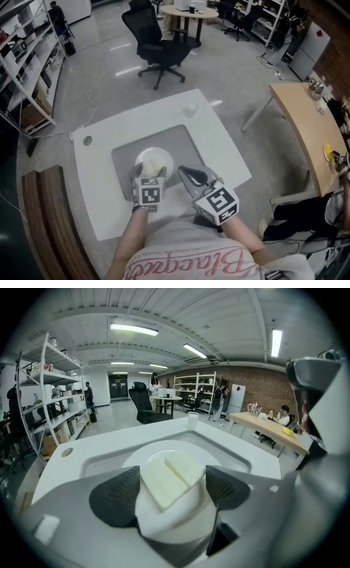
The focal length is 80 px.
Looking through the camera, the point at (220, 425) is about 8.3 ft away.
As far as I can tell, the point at (164, 433) is 1.1 ft from the camera.
The scene depth at the point at (213, 395) is 10.4 ft.
From the camera, the point at (207, 375) is more distant than the point at (113, 460) by 9.5 ft.
The distance between the lens and the point at (104, 422) is 7.0 ft.
A string stretched from the point at (207, 375) to the point at (220, 425) would measure 7.3 ft.
The camera is separated from the point at (153, 384) by 7.8 ft.
